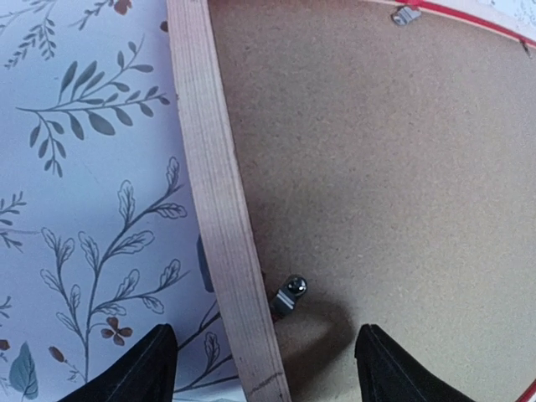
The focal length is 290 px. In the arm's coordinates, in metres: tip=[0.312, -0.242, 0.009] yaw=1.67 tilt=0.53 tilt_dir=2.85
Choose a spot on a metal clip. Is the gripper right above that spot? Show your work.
Metal clip: pixel (295, 288)
Spot straight below the gripper: (266, 341)
Error right in the picture ≈ 0.012 m
Error up in the picture ≈ 0.019 m
Picture right, in the arm's axes = (cos(yaw), sin(yaw)) = (cos(1.67), sin(1.67)) = (-0.099, 0.995)
Picture up, in the arm's axes = (-sin(yaw), cos(yaw)) = (-0.995, -0.099)
Move = error right * picture right + error up * picture up = 0.012 * (-0.099, 0.995) + 0.019 * (-0.995, -0.099) = (-0.020, 0.010) m
New position = tip + move = (0.312, -0.242) + (-0.020, 0.010) = (0.292, -0.232) m
Length of the move = sqrt((-0.020)^2 + 0.010^2) = 0.022 m
Lined up (within 0.02 m)? 0.022 >= 0.02, so no
